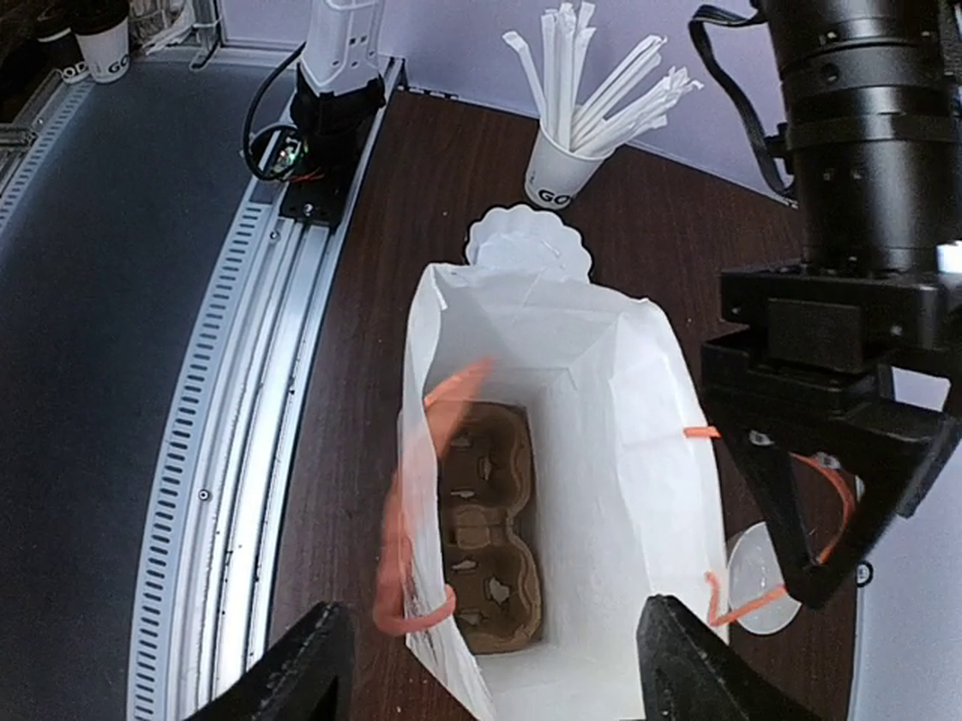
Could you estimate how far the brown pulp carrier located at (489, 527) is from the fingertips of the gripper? 0.335 meters
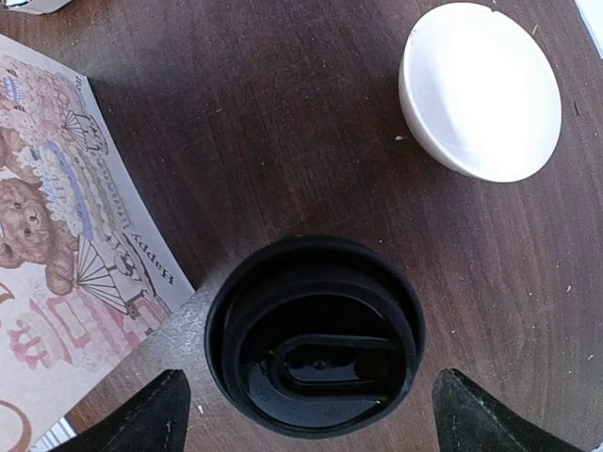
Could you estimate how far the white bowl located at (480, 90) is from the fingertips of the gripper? 0.203 meters
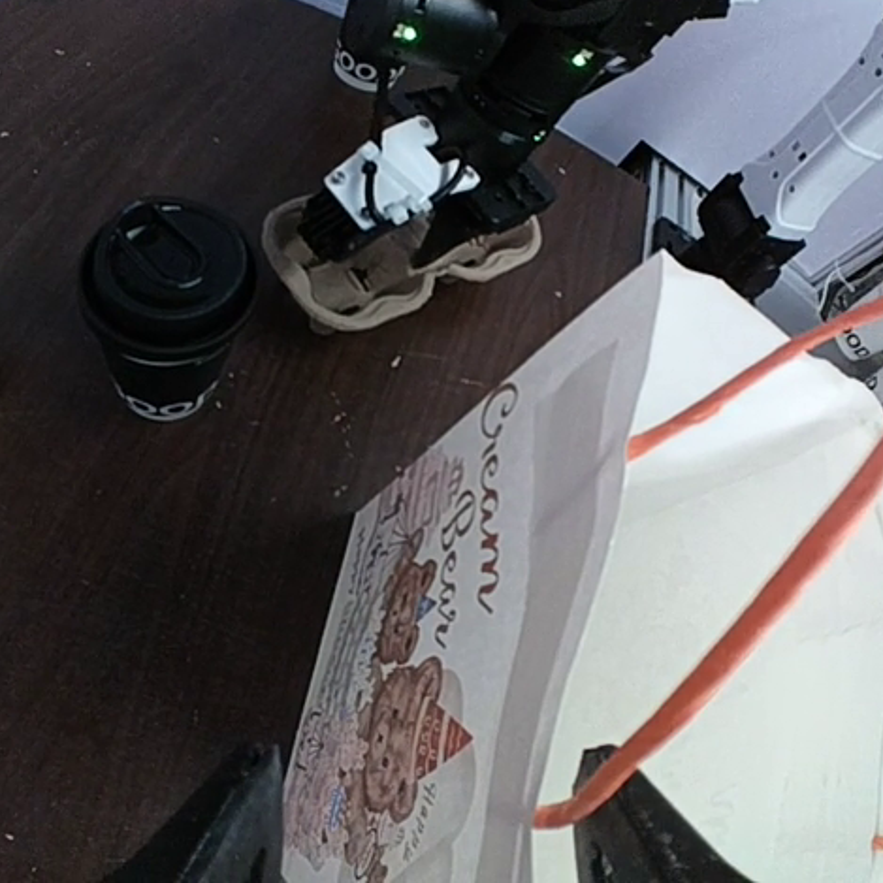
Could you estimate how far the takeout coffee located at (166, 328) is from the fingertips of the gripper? 0.222 meters
